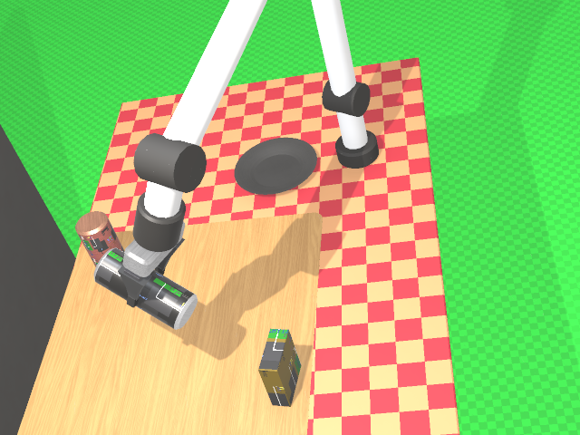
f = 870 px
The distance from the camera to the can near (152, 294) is 1.13 meters.
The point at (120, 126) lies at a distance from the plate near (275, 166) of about 0.39 meters.
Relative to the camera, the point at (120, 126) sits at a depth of 1.77 meters.
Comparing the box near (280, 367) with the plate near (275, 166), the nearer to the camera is the box.
